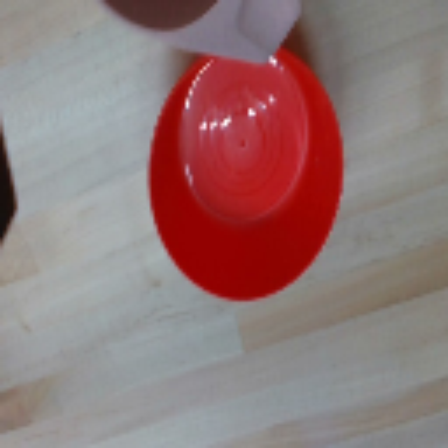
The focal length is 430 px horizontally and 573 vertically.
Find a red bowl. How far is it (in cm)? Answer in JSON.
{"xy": [246, 166], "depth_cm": 29.2}
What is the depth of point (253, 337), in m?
0.346
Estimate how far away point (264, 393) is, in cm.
36.9
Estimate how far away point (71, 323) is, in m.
0.340
